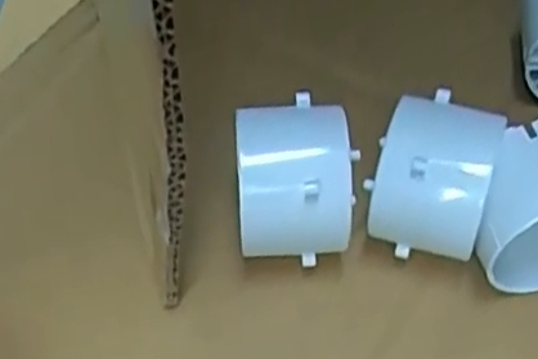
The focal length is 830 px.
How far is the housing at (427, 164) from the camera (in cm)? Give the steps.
Endpoints: (447, 88), (402, 258)
Real size ≈ 5.9 cm
Size in the image = √((447 − 402)² + (258 − 88)²) = 176 px
Depth = focal length × real size / size in the image = 830 × 5.9 / 176 = 27.8 cm
